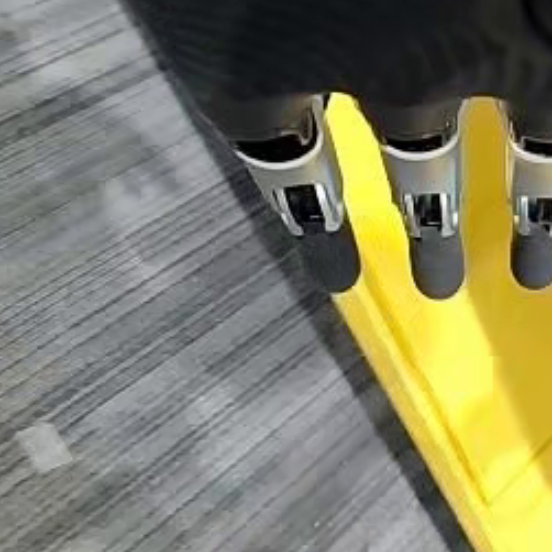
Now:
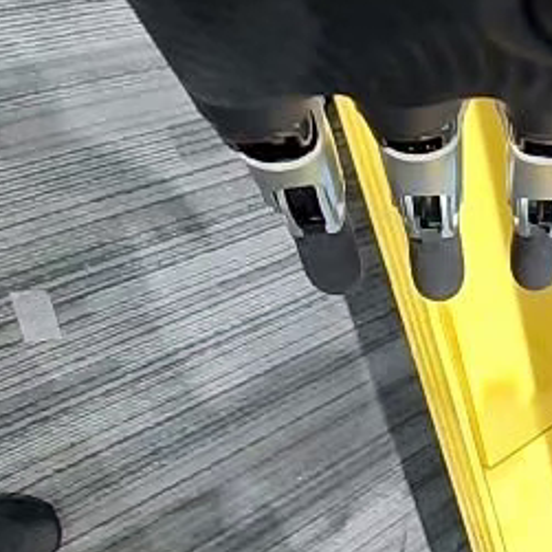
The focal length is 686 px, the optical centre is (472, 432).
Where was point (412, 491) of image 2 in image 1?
[424, 507]
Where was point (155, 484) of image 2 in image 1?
out of view
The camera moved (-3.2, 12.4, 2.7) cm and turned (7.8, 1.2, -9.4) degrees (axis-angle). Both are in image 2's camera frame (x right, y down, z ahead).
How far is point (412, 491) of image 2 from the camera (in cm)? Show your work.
Same point in image 1: (424, 507)
Lens distortion: small
Without the rotation = (424, 507) rotated by (-7.8, -1.2, 9.4) degrees = (389, 593)
Shift in y = 593 − 491 = 102 px
Pixels from centre = 593 − 432 = 161 px
Depth = (focal length × move down − pixels from centre × move ahead) / shift = (686 × 12.4 − 161 × 2.7) / 102 = (8506.4 − 434.7) / 102 = 8071.7 / 102 = 79.1 cm
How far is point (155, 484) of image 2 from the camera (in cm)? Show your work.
Same point in image 1: out of view, so can't triangulate
Estimated depth ≈ 62.5 cm
